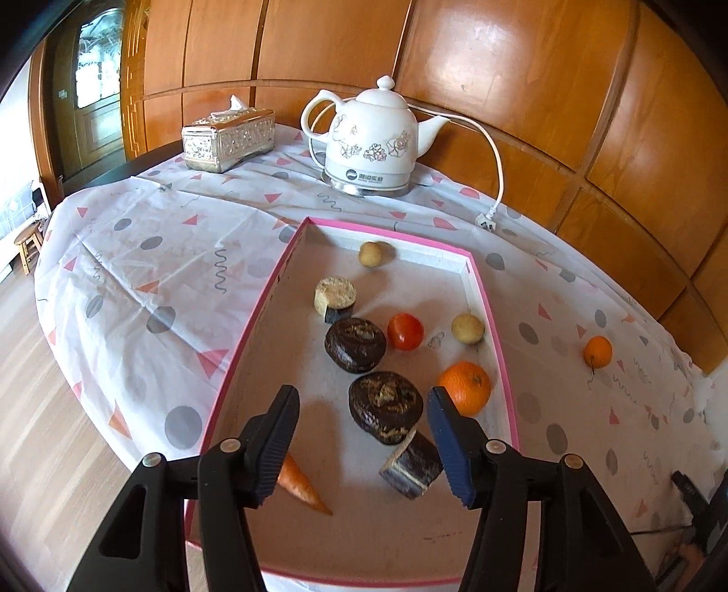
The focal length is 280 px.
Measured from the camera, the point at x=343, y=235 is 0.286 meters away.
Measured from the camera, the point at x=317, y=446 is 0.158 meters away.
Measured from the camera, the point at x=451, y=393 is 0.170 meters away.
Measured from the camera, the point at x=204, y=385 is 0.169 meters away.
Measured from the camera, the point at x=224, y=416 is 0.144 meters away.
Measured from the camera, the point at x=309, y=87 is 0.452 meters away.
